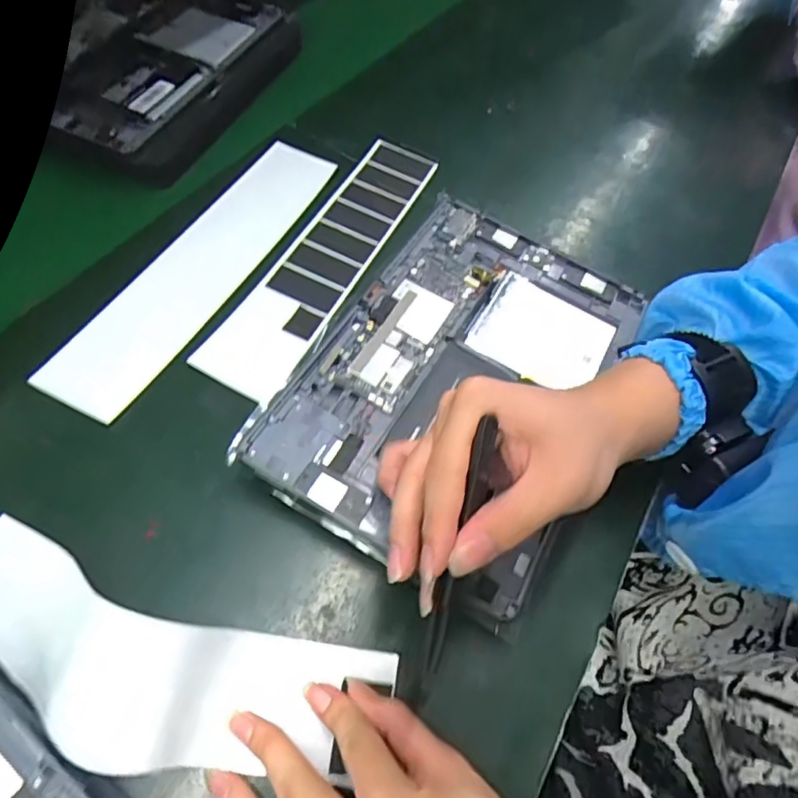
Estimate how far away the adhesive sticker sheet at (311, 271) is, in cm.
41.6
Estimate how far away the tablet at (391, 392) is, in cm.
35.7
